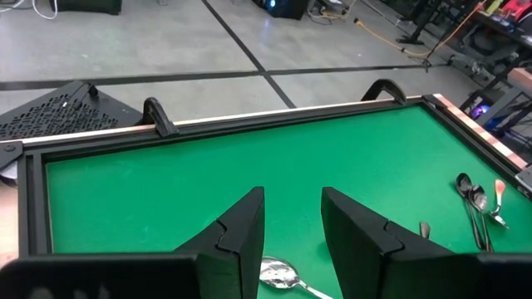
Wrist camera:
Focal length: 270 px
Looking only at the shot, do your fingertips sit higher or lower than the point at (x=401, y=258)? Higher.
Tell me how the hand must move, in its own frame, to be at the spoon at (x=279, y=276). Right 0.2 centimetres, down 17.9 centimetres and forward 13.9 centimetres.
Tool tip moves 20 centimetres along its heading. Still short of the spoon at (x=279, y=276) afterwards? No.
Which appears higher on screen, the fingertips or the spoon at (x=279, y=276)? The fingertips.
